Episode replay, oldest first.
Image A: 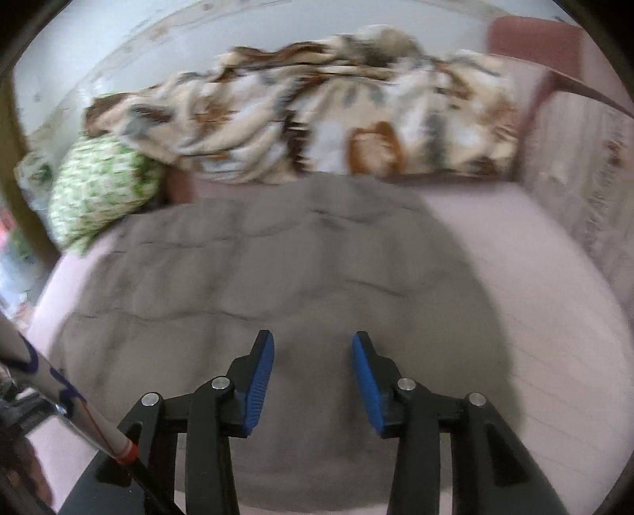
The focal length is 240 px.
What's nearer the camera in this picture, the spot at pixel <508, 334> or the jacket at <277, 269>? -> The jacket at <277, 269> is nearer.
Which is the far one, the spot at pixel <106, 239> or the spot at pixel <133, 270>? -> The spot at pixel <106, 239>, I'd say.
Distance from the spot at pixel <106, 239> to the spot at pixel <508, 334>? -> Somewhere around 82.6 centimetres.
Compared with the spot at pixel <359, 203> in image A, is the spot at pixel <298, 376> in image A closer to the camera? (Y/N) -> Y
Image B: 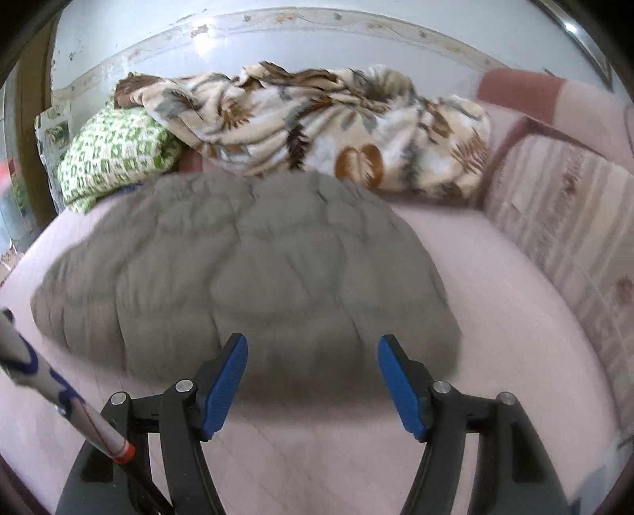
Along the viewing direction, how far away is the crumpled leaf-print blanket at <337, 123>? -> That's 48.8 centimetres.
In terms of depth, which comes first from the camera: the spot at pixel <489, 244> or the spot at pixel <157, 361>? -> The closer one is the spot at pixel <157, 361>.
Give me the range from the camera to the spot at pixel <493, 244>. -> The spot at pixel <493, 244> sits about 44.8 centimetres away.
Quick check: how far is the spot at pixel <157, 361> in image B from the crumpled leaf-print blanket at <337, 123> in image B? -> That's roughly 56.5 centimetres.
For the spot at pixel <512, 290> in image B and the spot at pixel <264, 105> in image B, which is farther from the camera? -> The more distant is the spot at pixel <264, 105> in image B.
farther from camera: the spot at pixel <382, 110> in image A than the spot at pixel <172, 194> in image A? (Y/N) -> N
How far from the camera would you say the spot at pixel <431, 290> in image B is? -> About 19.8 centimetres.
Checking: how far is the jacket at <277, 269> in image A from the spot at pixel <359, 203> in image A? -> Looks like 11.3 centimetres.
